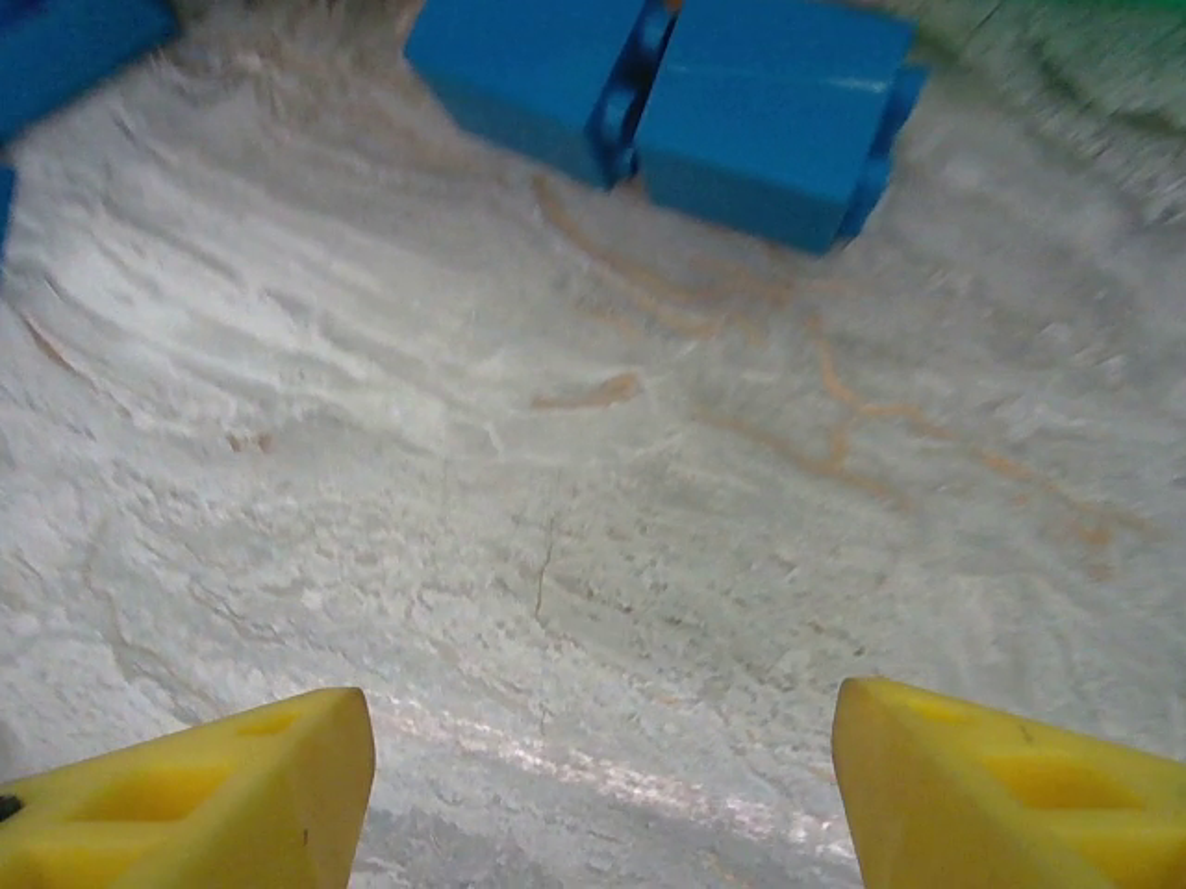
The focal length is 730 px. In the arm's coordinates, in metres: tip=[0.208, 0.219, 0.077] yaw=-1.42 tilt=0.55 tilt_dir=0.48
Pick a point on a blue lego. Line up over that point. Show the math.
Blue lego: at (60, 45)
Going straight down, the gripper lands at: (658, 634)
Gap right in the picture: about -0.129 m
Gap up in the picture: about 0.134 m
Picture right, in the arm's axes = (cos(yaw), sin(yaw)) = (cos(-1.42), sin(-1.42)) = (0.150, -0.989)
Picture up, in the arm's axes = (-sin(yaw), cos(yaw)) = (0.989, 0.150)
Move = gap right * picture right + gap up * picture up = -0.129 * (0.150, -0.989) + 0.134 * (0.989, 0.150) = (0.113, 0.148) m
New position = tip + move = (0.208, 0.219) + (0.113, 0.148) = (0.321, 0.367) m
Distance to move = sqrt(0.113^2 + 0.148^2) = 0.186 m
Already lined up (within 0.02 m)? 0.186 >= 0.02, so no
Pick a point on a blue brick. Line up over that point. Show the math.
Blue brick: at (781, 106)
Going straight down, the gripper lands at: (658, 634)
Gap right in the picture: about 0.027 m
Gap up in the picture: about 0.094 m
Picture right, in the arm's axes = (cos(yaw), sin(yaw)) = (cos(-1.42), sin(-1.42)) = (0.150, -0.989)
Picture up, in the arm's axes = (-sin(yaw), cos(yaw)) = (0.989, 0.150)
Move = gap right * picture right + gap up * picture up = 0.027 * (0.150, -0.989) + 0.094 * (0.989, 0.150) = (0.097, -0.013) m
New position = tip + move = (0.208, 0.219) + (0.097, -0.013) = (0.305, 0.206) m
Distance to move = sqrt(0.097^2 + (-0.013)^2) = 0.098 m
Already lined up (within 0.02 m)? 0.098 >= 0.02, so no
